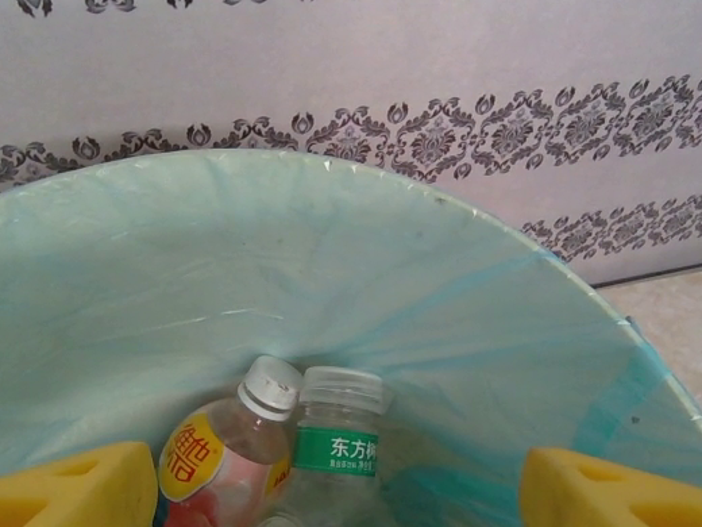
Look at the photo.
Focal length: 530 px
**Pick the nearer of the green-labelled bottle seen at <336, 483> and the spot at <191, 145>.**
green-labelled bottle seen at <336, 483>

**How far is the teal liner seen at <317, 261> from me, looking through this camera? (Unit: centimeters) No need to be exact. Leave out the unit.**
22

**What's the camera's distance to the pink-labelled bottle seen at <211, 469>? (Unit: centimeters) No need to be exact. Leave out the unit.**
25

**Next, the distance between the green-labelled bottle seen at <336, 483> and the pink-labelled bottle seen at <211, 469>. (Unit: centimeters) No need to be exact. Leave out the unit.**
6

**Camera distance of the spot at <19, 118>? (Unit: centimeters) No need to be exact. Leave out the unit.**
26

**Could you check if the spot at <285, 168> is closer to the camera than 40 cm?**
Yes.

